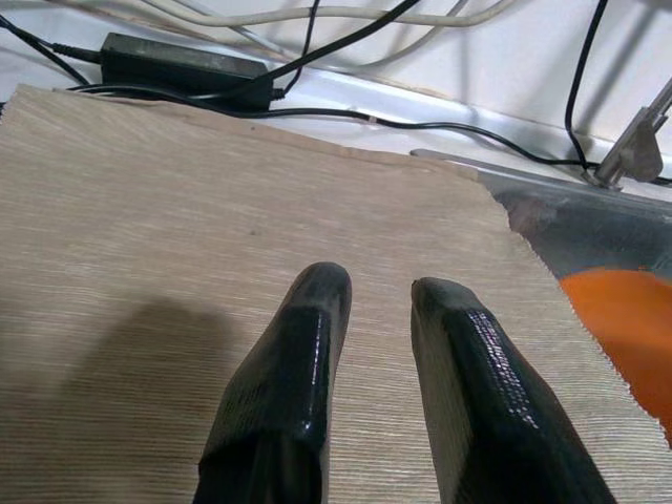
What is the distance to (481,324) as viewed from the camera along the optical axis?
7.2 cm

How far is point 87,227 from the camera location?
204 mm

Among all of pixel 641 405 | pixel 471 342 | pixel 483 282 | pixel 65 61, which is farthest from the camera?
pixel 65 61

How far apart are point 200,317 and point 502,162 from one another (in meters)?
0.393

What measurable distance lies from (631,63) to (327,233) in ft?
1.489

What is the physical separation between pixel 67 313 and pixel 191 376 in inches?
2.19

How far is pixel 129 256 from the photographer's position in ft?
0.645

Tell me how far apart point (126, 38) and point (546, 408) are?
1.336 ft

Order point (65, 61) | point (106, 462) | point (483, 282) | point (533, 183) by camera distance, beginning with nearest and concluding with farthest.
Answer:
point (106, 462) → point (483, 282) → point (65, 61) → point (533, 183)

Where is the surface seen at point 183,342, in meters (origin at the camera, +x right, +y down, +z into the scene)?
(-0.060, 0.035, 0.166)

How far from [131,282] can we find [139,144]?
0.126 meters

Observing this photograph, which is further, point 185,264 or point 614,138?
point 614,138

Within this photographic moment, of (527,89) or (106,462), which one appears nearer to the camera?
(106,462)

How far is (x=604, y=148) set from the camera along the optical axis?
52.8 centimetres

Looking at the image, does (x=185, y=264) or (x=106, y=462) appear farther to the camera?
(x=185, y=264)

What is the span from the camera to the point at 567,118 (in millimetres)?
489

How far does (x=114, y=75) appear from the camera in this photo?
0.329 m

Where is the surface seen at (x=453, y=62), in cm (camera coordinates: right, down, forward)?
(11.9, -20.0, 44.4)

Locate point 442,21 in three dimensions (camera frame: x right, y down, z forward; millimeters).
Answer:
(92, -206, 376)

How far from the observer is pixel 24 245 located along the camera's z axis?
0.607 ft

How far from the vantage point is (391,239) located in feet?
0.877

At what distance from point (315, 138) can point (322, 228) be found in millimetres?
145

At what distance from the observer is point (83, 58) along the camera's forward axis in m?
0.336
